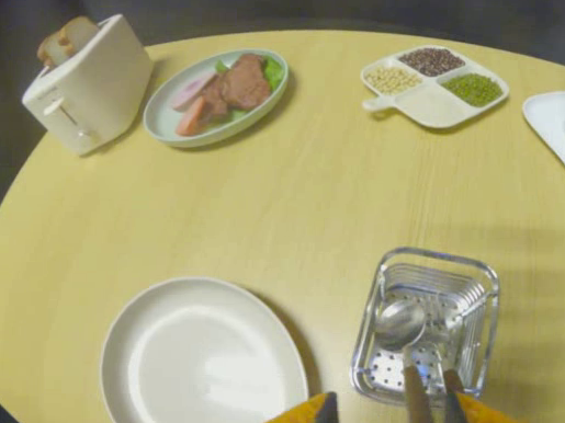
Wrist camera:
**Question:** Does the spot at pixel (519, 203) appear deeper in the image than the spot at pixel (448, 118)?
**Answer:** no

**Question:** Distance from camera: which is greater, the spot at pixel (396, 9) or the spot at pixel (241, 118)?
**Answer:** the spot at pixel (396, 9)

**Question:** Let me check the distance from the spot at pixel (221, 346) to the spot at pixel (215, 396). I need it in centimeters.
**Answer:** around 5 cm

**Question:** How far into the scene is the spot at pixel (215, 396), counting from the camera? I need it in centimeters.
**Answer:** around 28 cm

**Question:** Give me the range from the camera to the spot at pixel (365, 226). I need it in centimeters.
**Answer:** around 34 cm

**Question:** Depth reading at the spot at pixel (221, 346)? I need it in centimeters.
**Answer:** around 30 cm

